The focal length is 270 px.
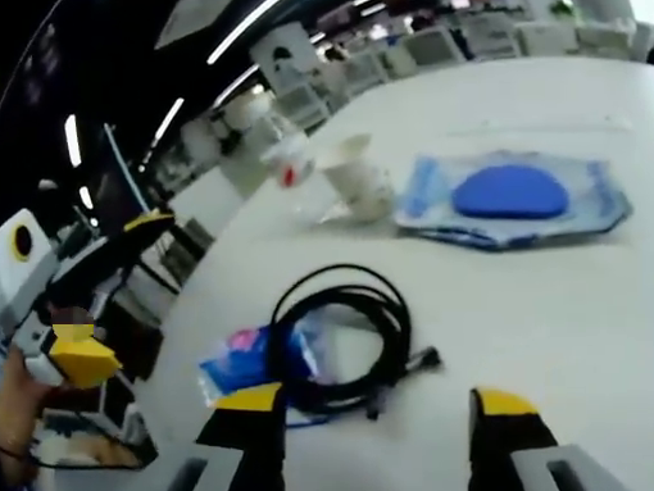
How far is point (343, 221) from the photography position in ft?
1.077

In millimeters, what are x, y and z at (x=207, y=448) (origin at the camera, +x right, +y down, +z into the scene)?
(-40, 59, 60)

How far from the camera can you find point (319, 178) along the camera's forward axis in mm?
322

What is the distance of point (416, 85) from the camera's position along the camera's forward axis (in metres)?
0.677

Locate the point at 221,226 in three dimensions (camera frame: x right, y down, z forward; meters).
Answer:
(-0.788, -0.152, 1.908)

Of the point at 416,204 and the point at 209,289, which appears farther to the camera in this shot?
the point at 209,289

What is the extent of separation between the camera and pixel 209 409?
0.765 ft

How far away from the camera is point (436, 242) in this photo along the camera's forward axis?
8.70 inches

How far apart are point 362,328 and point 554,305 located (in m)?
0.143

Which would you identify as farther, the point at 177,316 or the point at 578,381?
the point at 177,316

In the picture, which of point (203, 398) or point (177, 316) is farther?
point (177, 316)

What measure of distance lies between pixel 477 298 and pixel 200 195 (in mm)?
2029

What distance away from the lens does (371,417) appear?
12.8cm

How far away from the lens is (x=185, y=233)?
0.702 meters

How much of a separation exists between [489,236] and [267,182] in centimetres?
55.6

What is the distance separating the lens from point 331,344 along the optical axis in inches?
8.21

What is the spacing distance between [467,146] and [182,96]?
5.883 metres
